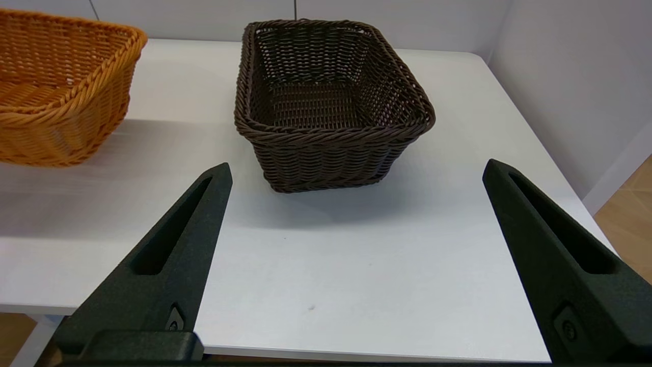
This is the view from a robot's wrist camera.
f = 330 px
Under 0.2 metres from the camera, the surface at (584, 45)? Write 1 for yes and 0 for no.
0
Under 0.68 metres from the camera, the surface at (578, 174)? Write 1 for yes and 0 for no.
1
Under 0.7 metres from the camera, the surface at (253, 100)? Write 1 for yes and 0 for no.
1
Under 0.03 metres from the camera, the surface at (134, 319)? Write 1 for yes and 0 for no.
0
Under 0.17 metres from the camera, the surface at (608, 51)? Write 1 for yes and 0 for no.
0
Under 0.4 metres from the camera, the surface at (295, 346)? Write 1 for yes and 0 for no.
1
